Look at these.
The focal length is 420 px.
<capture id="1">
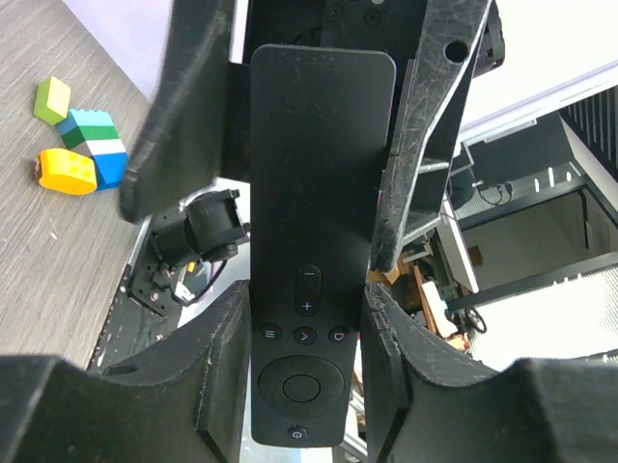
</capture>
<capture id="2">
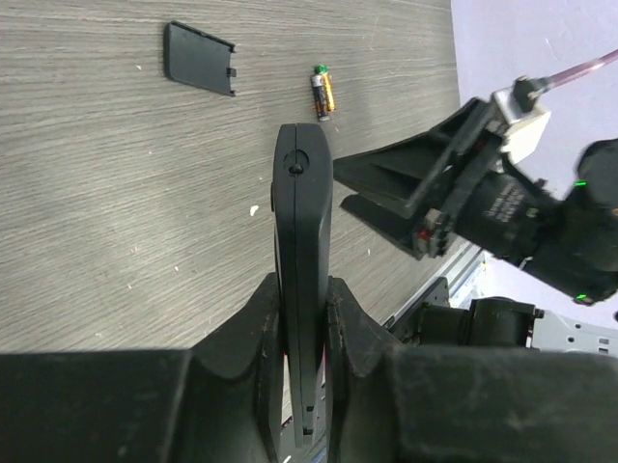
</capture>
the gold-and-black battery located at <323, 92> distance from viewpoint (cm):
39.4
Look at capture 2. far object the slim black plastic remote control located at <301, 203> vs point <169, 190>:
point <169, 190>
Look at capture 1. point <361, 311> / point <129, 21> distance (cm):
70.3
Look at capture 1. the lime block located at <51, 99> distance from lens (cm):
49.4
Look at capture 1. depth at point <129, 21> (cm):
65.6
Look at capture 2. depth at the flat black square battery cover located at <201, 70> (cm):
29.4
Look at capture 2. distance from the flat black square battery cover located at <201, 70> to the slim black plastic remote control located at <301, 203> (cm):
23.9
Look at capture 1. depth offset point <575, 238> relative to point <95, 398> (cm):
452.9
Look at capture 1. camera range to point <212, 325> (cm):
9.5
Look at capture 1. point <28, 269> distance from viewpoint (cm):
42.0
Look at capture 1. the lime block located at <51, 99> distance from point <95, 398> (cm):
56.0
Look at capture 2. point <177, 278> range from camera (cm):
28.5
